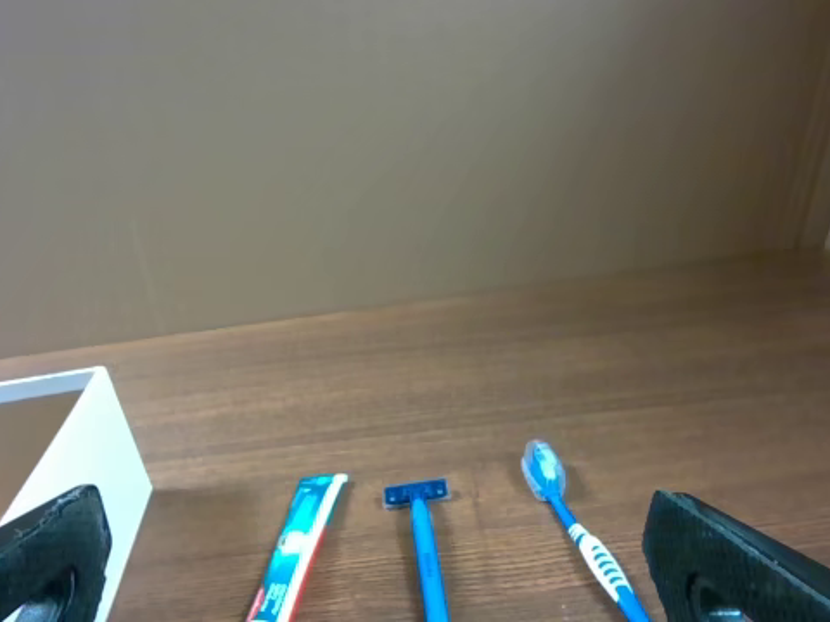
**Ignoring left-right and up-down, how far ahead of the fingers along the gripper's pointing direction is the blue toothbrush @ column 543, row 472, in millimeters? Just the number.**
198

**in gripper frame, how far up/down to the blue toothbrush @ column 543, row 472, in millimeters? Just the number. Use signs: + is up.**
-161

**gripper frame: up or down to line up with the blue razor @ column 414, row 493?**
down

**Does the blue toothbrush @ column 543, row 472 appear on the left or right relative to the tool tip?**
right

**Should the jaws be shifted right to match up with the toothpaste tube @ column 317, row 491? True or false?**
False

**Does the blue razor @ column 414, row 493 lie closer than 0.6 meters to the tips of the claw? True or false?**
True

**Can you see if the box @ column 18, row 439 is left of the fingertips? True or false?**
True

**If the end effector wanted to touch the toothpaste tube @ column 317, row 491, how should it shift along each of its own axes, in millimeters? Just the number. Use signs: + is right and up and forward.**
(-48, -182, 204)

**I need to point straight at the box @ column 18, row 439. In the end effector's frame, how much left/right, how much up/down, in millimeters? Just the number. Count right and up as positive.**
(-243, -156)

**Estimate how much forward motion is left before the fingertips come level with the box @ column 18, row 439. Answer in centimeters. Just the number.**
22.0

